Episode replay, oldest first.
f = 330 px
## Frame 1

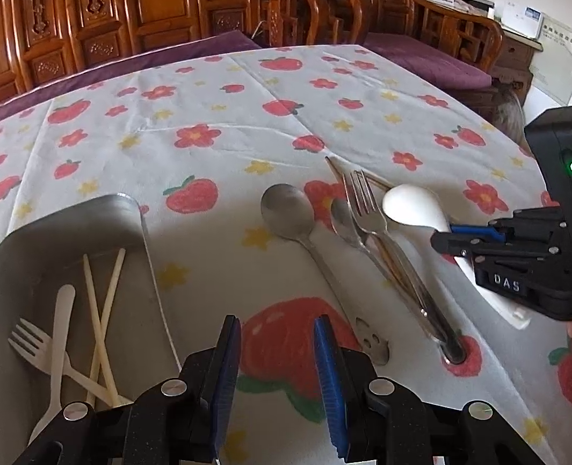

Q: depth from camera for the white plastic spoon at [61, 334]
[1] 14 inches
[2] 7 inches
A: 2
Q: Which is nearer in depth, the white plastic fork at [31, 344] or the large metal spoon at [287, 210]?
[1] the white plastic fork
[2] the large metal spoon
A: 1
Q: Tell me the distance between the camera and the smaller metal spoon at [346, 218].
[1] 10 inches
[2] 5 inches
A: 1
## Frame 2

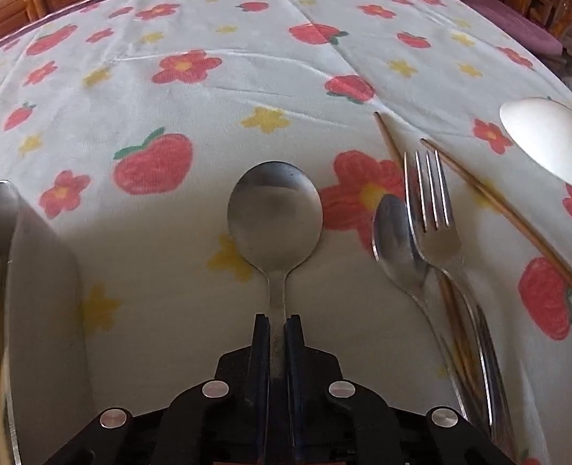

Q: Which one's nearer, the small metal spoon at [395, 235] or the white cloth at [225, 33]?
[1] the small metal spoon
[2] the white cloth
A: 1
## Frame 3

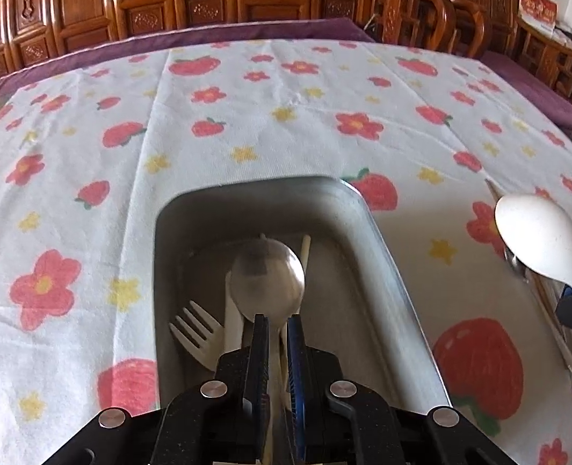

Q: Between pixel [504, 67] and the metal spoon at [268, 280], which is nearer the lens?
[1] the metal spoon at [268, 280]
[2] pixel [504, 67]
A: 1
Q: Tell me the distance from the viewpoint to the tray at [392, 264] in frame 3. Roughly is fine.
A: 6 inches
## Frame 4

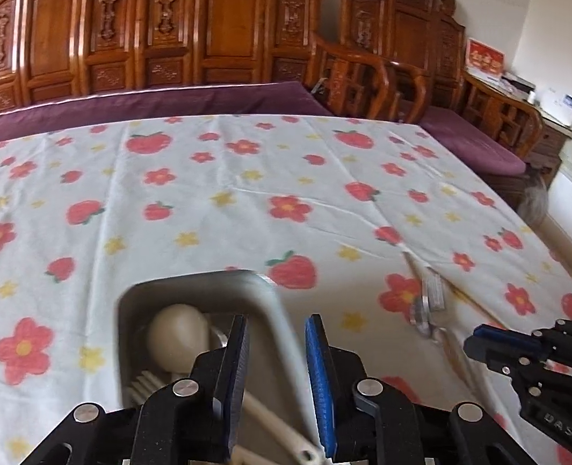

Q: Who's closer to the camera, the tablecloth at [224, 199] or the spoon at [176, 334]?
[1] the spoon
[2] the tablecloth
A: 1
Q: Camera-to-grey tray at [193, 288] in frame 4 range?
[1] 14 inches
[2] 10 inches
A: 2
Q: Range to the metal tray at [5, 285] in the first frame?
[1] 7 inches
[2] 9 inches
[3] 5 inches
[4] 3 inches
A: 1
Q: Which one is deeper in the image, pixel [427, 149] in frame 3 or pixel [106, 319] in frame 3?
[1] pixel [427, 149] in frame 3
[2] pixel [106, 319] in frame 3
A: 1
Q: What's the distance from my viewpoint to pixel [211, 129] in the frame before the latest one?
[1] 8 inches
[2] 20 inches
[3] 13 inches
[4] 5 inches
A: 3
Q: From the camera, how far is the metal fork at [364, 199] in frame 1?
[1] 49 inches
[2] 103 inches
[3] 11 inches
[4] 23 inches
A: 3
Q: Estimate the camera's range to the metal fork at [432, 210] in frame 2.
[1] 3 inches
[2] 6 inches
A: 2
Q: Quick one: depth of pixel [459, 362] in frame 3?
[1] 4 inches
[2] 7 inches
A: 2
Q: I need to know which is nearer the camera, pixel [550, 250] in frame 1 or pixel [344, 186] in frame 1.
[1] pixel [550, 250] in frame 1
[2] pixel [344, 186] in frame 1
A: 1
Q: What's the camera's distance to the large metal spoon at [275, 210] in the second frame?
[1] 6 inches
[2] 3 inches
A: 1
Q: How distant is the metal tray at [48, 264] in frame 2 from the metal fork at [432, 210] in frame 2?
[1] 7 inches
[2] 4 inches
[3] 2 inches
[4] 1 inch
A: 1
